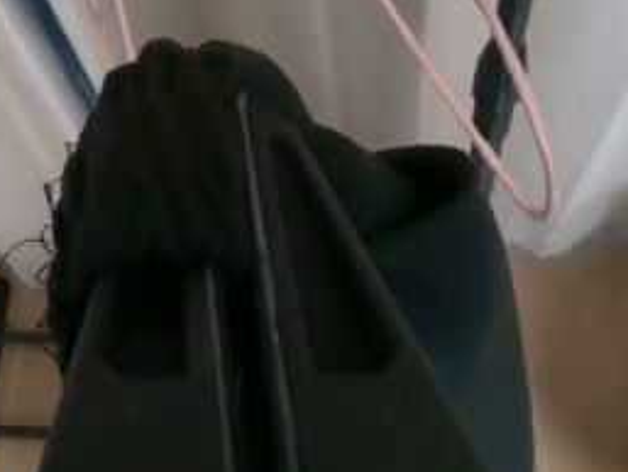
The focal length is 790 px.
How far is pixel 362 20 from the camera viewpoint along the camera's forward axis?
2.859ft

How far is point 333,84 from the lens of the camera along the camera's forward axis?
1.015 metres

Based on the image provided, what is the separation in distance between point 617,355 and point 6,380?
3.260 feet

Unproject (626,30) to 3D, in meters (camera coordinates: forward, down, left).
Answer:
(0.854, -0.208, -0.309)

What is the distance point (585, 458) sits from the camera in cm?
126.1

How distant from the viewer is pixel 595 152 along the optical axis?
1.054 meters

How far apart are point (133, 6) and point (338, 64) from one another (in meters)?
0.286

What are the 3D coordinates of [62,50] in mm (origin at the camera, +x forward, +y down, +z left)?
(840, -206, 277)

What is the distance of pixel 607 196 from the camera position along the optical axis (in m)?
1.246

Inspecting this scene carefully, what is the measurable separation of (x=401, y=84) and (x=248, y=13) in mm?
226

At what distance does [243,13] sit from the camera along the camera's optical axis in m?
0.776

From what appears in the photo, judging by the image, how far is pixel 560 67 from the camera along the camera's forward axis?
3.144 feet

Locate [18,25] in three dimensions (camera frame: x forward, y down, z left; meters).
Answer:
(0.770, -0.216, 0.303)

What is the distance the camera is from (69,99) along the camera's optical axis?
90.7 centimetres

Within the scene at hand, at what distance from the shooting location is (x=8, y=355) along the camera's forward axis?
138.4 centimetres
